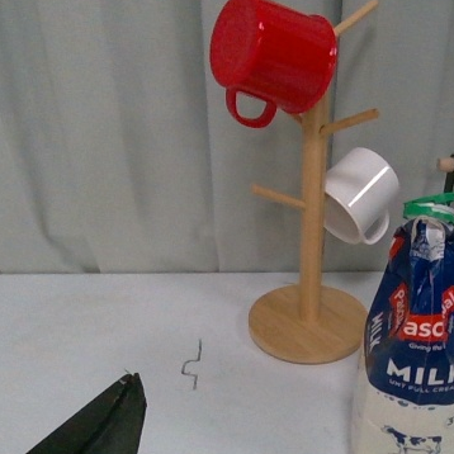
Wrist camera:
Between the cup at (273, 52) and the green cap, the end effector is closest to the green cap.
